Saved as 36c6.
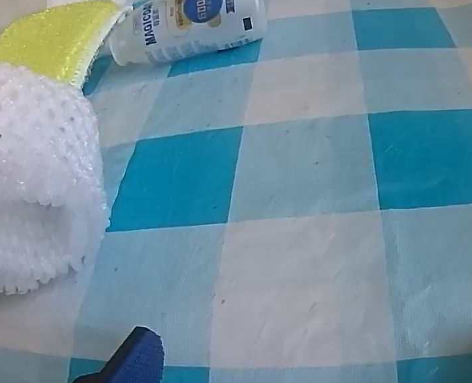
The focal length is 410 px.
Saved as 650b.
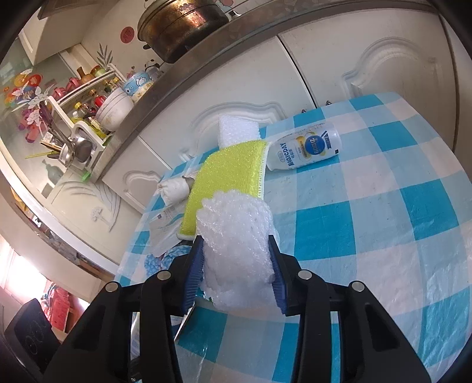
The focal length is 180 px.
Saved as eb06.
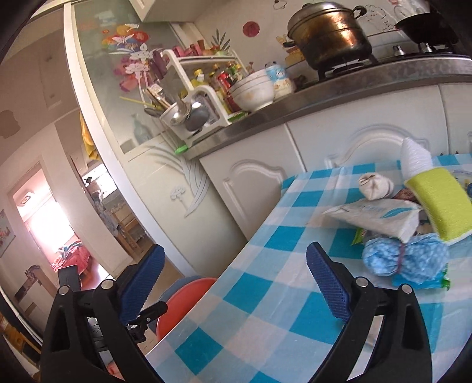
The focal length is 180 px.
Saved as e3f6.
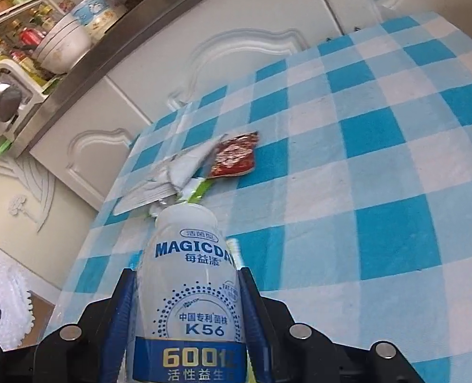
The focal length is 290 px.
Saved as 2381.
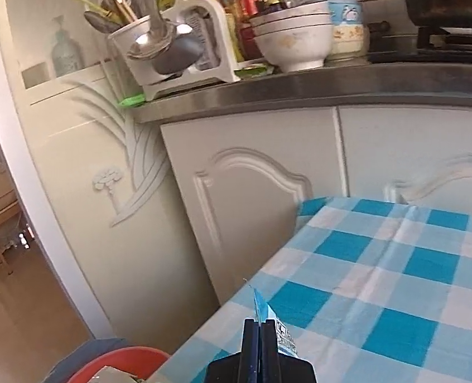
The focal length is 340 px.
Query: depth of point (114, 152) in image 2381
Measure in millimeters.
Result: 739
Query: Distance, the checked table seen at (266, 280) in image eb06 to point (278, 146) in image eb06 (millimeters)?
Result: 351
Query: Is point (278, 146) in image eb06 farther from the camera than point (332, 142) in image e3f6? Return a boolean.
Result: True
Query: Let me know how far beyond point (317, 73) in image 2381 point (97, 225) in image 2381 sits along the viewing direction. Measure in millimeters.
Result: 282
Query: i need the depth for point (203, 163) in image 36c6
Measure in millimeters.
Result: 178
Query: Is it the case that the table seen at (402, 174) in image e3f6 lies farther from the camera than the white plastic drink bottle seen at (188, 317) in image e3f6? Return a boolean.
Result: True
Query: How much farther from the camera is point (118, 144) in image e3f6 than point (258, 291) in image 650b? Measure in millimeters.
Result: 528
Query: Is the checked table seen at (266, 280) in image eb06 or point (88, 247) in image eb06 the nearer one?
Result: checked table seen at (266, 280) in image eb06
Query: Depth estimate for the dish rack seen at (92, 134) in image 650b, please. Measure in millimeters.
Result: 430
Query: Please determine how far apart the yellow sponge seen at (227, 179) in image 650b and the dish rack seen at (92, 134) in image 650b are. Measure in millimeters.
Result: 559
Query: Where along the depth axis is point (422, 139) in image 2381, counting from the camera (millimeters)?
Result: 401
